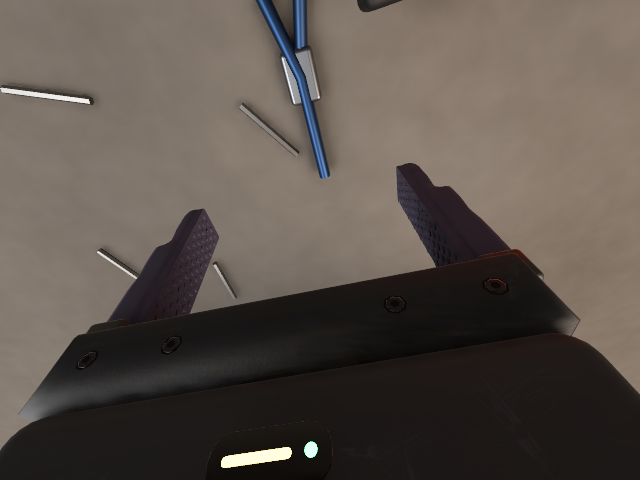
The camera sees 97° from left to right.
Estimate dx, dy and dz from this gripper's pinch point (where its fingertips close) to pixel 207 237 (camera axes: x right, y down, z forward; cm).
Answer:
(-4.8, 1.8, -0.7)

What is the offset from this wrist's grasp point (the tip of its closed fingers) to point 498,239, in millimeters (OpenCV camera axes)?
(64, 19, -65)

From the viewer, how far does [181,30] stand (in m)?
0.319

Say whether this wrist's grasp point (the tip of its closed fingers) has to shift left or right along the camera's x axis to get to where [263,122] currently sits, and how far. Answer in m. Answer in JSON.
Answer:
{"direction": "left", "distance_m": 0.066}

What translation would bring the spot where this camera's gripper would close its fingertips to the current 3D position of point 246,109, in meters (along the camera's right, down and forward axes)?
(-0.085, -0.149, 0.212)

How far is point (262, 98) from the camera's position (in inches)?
14.37

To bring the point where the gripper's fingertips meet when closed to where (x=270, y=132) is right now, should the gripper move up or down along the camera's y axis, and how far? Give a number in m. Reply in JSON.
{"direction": "up", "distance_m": 0.126}

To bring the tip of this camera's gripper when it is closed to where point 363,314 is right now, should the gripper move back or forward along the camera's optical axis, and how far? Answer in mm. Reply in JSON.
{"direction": "back", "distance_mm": 92}

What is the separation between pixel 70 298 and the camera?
55.5cm

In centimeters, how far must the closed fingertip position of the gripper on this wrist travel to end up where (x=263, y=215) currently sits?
32.9

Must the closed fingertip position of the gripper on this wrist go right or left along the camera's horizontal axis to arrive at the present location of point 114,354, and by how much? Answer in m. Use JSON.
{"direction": "left", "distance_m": 0.038}

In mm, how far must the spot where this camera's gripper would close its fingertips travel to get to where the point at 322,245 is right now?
364

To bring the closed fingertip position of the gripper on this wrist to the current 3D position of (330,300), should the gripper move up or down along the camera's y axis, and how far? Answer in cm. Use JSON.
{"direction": "down", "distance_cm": 3.3}

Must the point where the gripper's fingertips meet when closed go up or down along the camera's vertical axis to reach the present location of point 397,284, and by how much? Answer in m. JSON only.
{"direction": "down", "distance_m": 0.030}

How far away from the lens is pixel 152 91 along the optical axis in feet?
1.159

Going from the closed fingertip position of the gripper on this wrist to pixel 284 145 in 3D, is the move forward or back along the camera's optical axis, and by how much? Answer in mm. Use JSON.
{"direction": "forward", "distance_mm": 243}

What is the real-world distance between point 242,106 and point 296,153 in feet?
0.298

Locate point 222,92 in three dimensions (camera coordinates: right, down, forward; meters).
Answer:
(-0.124, -0.187, 0.358)
